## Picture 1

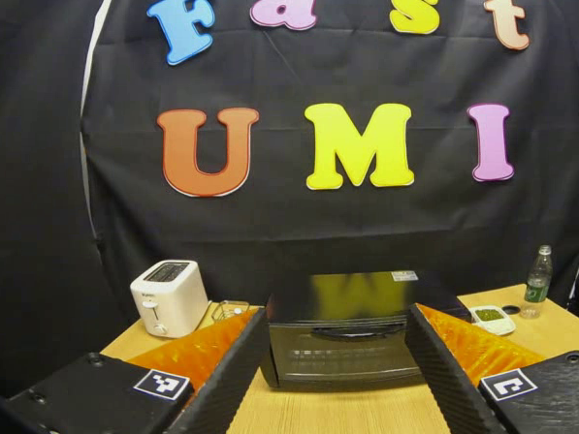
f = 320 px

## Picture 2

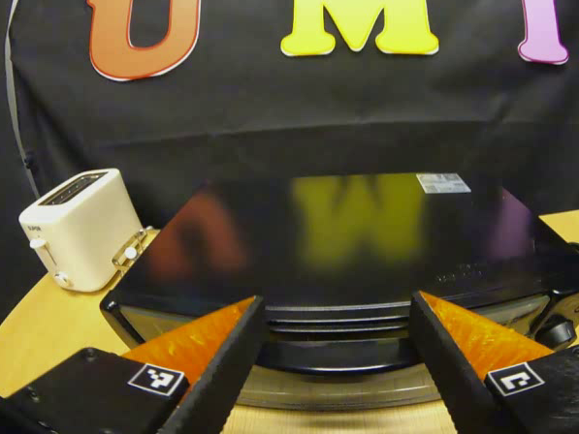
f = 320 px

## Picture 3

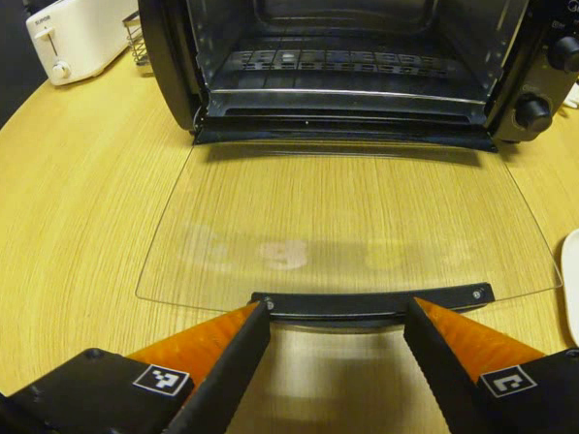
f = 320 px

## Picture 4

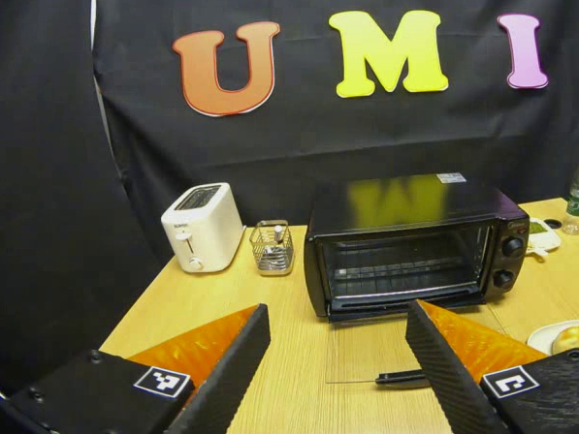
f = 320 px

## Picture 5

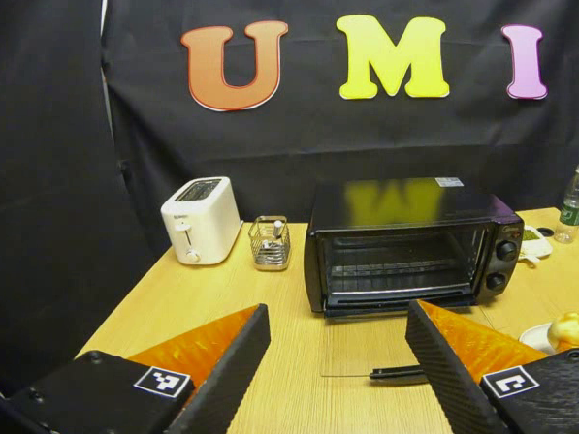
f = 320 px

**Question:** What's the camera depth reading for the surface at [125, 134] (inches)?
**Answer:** 31.8

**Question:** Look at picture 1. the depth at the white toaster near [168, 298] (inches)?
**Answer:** 24.1

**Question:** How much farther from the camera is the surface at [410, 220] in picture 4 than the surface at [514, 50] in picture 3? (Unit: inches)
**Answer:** 10.1

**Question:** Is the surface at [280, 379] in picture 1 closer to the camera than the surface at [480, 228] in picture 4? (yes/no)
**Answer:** no

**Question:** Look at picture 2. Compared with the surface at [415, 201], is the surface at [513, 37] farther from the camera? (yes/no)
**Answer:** yes

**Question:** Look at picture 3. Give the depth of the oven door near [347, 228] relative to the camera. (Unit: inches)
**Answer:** 8.3

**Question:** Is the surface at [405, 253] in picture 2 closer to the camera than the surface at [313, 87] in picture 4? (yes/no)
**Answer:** yes

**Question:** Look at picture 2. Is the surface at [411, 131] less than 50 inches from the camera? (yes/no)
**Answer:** yes

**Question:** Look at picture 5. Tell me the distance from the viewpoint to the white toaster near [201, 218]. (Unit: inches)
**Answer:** 24.1

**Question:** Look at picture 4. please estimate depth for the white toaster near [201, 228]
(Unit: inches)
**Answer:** 24.0

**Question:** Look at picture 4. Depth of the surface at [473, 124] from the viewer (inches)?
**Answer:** 29.5

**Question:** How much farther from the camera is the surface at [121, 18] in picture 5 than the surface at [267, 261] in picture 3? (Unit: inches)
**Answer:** 17.0

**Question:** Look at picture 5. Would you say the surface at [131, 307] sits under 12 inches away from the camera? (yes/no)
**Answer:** no

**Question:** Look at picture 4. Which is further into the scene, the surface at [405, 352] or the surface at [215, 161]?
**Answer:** surface at [215, 161]

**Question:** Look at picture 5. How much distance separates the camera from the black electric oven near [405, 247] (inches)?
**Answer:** 23.0

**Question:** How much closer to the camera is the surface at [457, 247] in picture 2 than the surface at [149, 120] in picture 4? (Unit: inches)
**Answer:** 23.9

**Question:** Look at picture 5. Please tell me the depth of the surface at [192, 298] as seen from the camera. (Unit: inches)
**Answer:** 22.4

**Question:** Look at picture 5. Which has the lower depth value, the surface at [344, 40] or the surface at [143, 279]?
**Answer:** surface at [143, 279]

